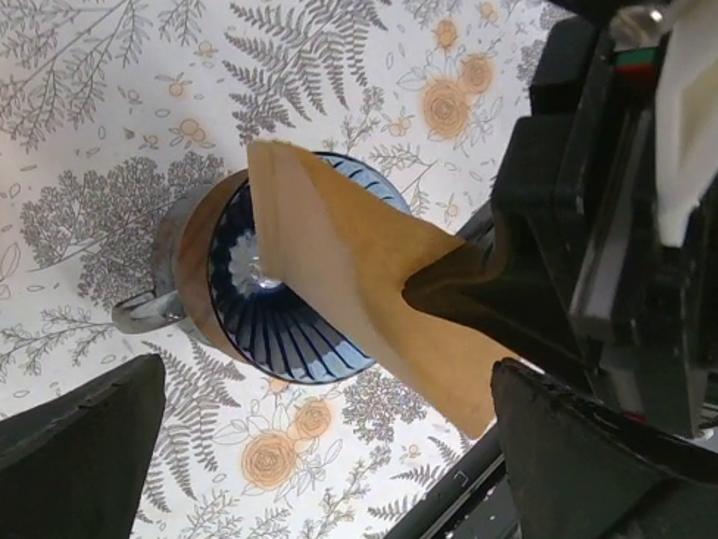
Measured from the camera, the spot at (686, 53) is 8 cm away.
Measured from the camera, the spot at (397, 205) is 25 cm away.
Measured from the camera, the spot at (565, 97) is 12 cm away.
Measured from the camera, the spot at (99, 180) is 34 cm away.
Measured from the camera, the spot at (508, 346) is 18 cm away.
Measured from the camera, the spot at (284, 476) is 40 cm away.
